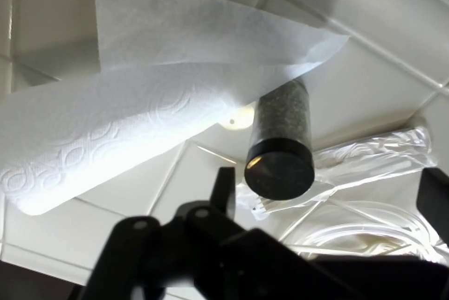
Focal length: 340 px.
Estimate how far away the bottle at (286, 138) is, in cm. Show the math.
Actual size: about 3.9 cm
Endpoints: (250, 142), (310, 137)
Size in the image = sqrt((310 - 250)^2 + (142 - 137)^2) = 60 px
Distance from the camera = focal length * actual size / size in the image = 340 * 3.9 / 60 = 22.1 cm
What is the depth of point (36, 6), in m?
0.249
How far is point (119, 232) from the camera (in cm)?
10.4
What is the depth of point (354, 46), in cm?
25.0
